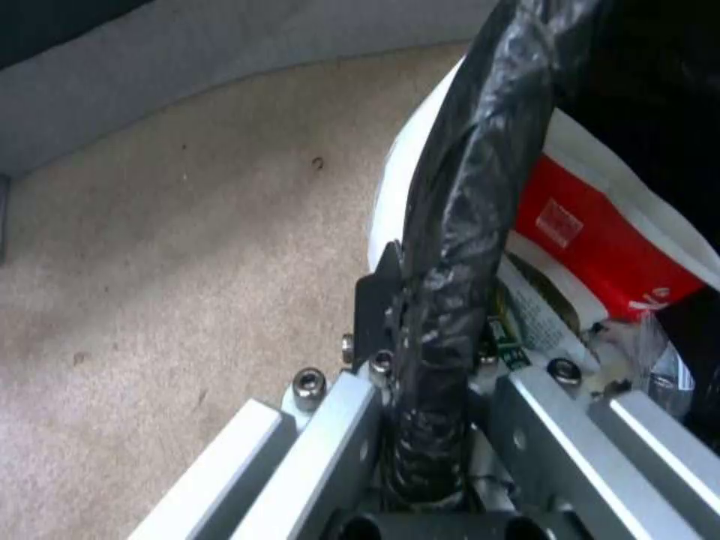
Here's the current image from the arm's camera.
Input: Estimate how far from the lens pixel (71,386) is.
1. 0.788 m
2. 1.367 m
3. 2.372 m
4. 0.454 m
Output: 4
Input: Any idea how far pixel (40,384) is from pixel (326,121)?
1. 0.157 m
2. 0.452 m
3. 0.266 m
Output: 2
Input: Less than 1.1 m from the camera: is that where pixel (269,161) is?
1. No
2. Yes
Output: 2
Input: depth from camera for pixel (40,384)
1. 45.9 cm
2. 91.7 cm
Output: 1
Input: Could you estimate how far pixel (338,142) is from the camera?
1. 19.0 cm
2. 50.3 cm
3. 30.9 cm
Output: 2
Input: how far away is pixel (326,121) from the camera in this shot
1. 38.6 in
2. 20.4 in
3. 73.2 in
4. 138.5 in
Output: 2
